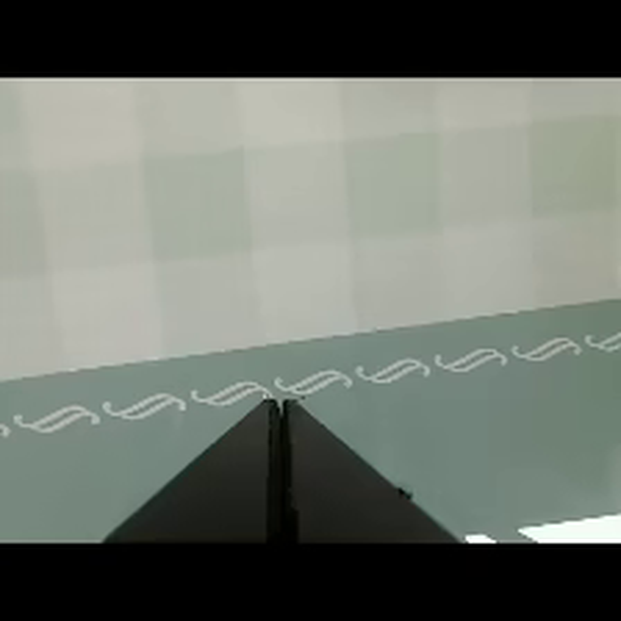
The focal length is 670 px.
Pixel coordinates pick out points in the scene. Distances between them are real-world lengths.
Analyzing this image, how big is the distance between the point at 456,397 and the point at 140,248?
0.147m

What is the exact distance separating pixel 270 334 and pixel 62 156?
0.104 m

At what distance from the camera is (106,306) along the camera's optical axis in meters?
0.259

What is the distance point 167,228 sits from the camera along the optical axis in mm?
257

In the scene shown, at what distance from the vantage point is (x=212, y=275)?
0.864 feet

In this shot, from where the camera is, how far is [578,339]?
0.294m

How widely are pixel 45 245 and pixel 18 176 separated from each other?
0.027 m

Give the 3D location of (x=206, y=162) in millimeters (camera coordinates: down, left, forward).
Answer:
(-61, 32, 254)

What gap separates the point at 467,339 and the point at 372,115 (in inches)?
4.01

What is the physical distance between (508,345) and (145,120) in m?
0.176

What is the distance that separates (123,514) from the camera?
0.904 feet

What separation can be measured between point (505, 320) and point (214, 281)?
0.412 ft

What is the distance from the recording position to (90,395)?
0.265m

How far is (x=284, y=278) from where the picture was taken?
26.8cm

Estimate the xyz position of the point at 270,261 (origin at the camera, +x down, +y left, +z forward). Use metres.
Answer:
(-0.024, 0.008, 0.266)

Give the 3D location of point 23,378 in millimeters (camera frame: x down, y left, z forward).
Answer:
(22, 104, 260)

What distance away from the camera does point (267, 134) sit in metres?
0.256

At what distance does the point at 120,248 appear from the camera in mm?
256
